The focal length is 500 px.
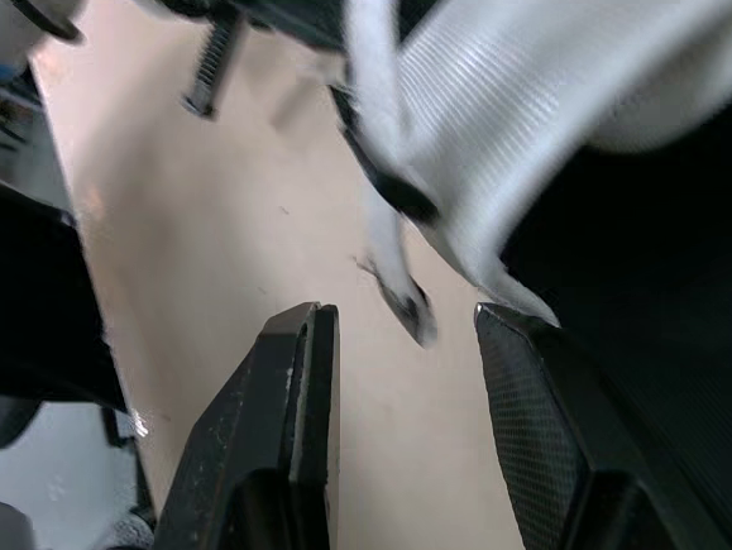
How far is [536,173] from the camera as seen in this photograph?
67 mm

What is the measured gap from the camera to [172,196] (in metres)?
0.25

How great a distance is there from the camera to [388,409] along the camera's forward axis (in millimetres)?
144

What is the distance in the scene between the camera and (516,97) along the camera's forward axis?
0.07m

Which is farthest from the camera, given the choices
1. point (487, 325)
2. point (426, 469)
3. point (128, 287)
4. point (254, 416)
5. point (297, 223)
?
point (128, 287)

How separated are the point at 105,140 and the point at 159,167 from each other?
7.8cm

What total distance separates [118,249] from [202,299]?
0.09 meters

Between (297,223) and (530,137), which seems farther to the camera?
(297,223)

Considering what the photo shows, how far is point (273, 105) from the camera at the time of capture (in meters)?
0.22

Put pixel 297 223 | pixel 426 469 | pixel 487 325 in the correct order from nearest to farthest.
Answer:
pixel 487 325, pixel 426 469, pixel 297 223

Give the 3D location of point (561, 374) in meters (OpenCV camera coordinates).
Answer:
(0.026, 0.013, 0.067)

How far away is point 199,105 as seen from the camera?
0.674 ft

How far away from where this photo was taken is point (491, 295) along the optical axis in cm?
8.7

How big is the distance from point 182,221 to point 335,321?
0.17m

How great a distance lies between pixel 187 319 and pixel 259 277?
43 mm

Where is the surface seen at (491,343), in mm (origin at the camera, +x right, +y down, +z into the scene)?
(22, 12, 89)

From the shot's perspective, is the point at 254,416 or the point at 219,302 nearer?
the point at 254,416

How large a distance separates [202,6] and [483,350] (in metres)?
0.16

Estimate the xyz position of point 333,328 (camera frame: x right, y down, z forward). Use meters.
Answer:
(-0.005, 0.009, 0.082)

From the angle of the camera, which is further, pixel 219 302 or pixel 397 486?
pixel 219 302

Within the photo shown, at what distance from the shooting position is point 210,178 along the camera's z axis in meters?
0.23

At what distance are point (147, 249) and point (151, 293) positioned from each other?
0.086 feet

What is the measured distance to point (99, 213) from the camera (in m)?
0.29
